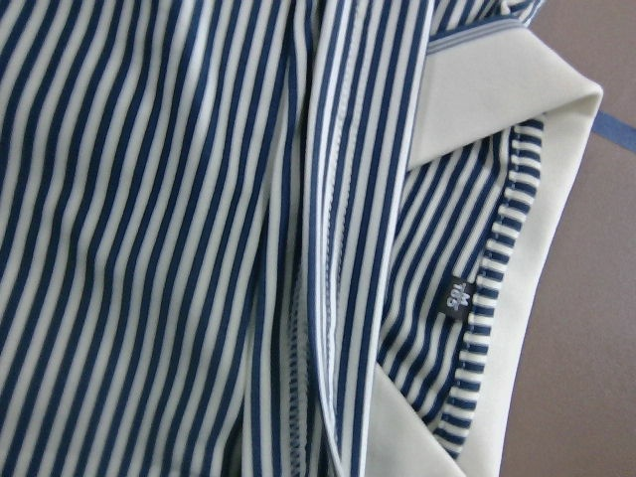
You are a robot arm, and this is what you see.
How far off is pixel (x=544, y=193) from the small dark label near (x=456, y=293)? Answer in a sentence.
Answer: It's about 50 mm.
Is pixel (x=496, y=462) farther from the camera than pixel (x=92, y=412), or is it the other way around? Tell me briefly.
Answer: Pixel (x=496, y=462), I'd say.
So how far is pixel (x=92, y=412) from pixel (x=462, y=332)? Answer in a sentence.
Answer: I get 123 mm.
need distance pixel (x=245, y=22) to pixel (x=390, y=100)
Tell me briefly.
Answer: Somewhere around 53 mm.
What's the z-distance of the small dark label near (x=456, y=293) from the camera? Answer in a sentence.
Answer: The small dark label near (x=456, y=293) sits about 163 mm away.
